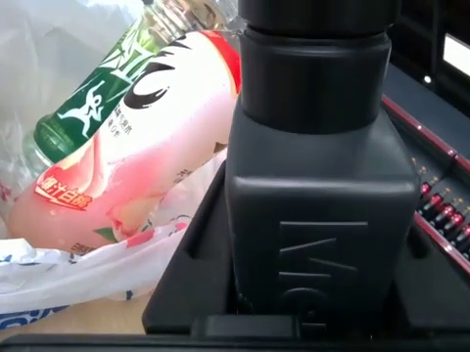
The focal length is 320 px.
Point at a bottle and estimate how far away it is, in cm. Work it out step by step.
Pixel: (90, 200)
Edges: (107, 119), (175, 184)
Size in pixels = sqrt((175 - 107)^2 + (184 - 119)^2) = 94 px
Actual size ≈ 5.3 cm
Distance from the camera = focal length * actual size / size in pixels = 320 * 5.3 / 94 = 18.0 cm
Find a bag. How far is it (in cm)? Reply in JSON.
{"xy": [35, 42], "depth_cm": 26.0}
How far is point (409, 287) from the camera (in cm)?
7.3
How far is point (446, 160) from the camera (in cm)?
208.1
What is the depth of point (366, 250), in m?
0.064
